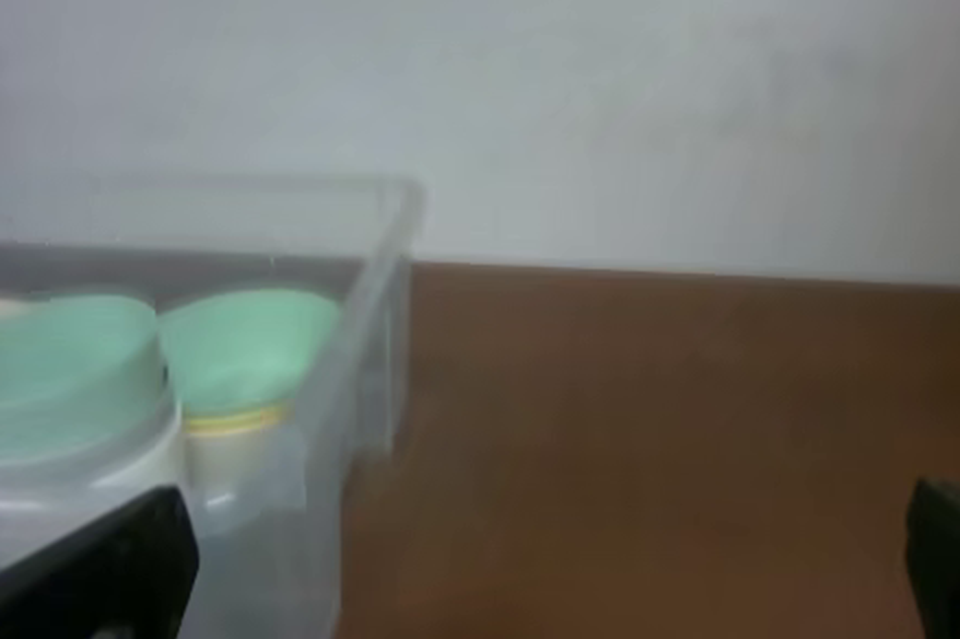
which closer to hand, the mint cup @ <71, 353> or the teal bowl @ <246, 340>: The mint cup
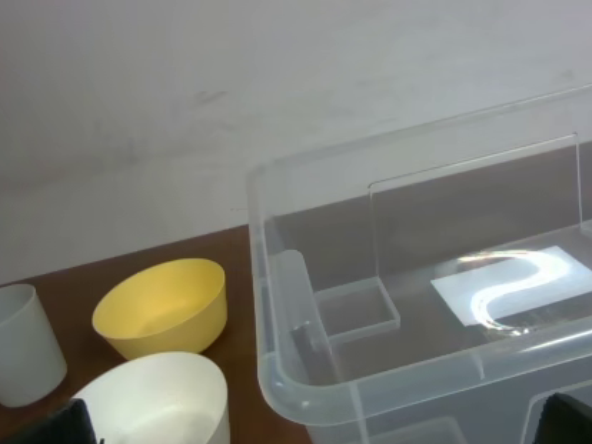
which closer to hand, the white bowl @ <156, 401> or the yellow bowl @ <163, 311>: The white bowl
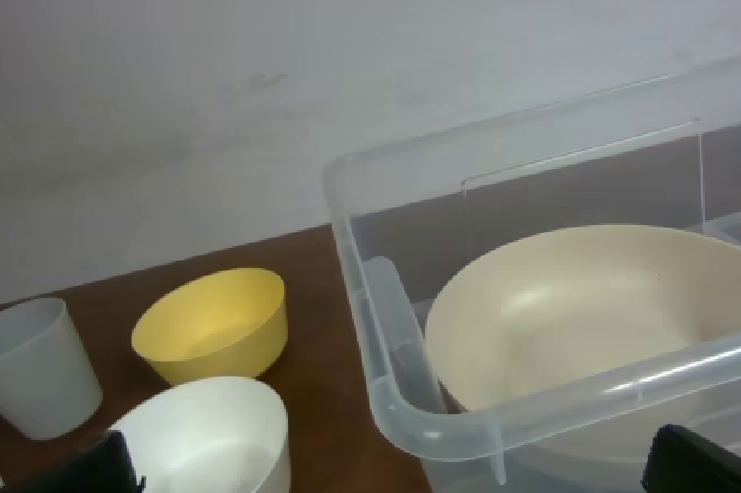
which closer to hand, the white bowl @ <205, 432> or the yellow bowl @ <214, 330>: The white bowl
